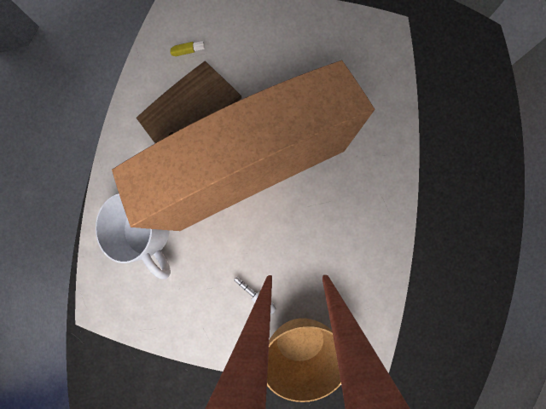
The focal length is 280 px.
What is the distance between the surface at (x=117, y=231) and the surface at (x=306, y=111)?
Approximately 0.258 m.

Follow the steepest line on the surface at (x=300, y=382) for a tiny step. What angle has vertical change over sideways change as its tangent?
Approximately 79 deg.

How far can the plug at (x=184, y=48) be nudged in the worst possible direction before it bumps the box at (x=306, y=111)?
Approximately 0.171 m.

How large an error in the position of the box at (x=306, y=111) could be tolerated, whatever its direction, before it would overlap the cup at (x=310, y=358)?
Approximately 0.138 m.

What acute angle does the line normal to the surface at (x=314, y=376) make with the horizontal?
Approximately 12 deg.

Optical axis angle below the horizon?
Approximately 83 deg.

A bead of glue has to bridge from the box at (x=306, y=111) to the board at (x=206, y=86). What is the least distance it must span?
Approximately 0.035 m.

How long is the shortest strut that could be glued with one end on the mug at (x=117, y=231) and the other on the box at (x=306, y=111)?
Approximately 0.004 m.

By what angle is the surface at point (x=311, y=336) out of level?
Approximately 0 deg.

